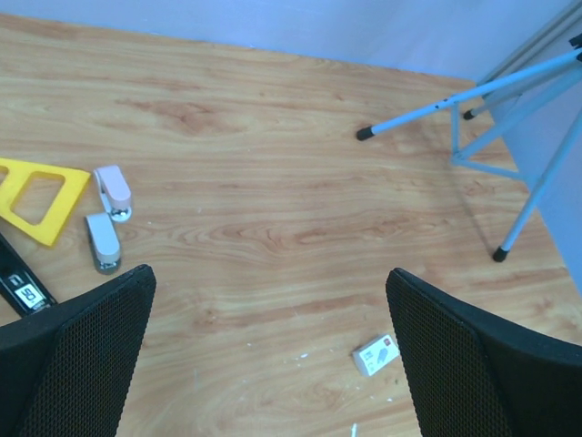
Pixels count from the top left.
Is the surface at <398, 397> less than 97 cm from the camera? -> Yep
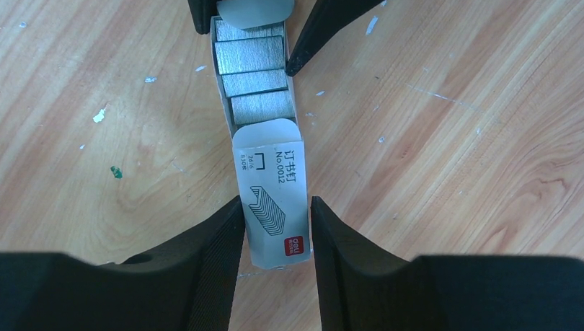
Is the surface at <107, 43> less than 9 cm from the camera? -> Nope
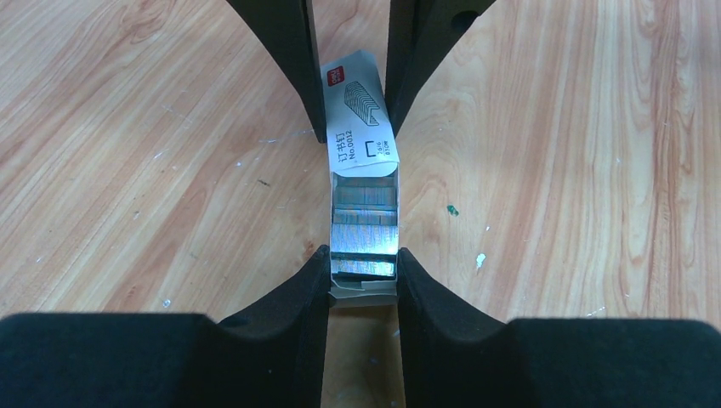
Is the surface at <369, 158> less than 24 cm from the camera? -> Yep
